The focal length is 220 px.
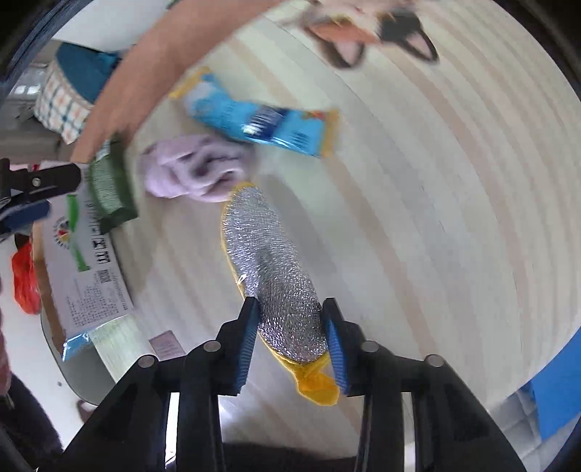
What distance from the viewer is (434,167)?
0.405 ft

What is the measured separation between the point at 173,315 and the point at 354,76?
29.7 centimetres

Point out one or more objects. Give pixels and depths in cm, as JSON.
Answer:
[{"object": "silver-and-yellow snack packet", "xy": [279, 287], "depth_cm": 12.2}, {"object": "glossy blue-and-yellow packet", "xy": [261, 123], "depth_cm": 13.8}, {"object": "pale striped mat", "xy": [417, 188], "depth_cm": 13.1}]

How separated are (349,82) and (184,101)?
0.515 feet

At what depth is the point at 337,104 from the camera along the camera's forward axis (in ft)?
0.453

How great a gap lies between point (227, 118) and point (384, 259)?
0.155 meters

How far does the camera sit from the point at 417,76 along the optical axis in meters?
0.112

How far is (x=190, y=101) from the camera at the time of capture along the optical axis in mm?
164

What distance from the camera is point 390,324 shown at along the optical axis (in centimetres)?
15.1

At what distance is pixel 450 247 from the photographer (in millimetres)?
128

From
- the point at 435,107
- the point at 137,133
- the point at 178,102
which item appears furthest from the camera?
the point at 137,133

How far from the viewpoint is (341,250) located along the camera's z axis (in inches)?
6.11

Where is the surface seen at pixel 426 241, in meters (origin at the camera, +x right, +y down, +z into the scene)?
(0.096, -0.003, 0.134)

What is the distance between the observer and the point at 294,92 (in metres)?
0.146

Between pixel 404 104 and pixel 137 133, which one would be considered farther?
pixel 137 133

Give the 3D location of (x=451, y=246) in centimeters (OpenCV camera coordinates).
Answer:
(11.5, 0.1, 12.8)

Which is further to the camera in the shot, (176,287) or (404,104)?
(176,287)

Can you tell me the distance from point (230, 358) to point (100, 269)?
252 millimetres
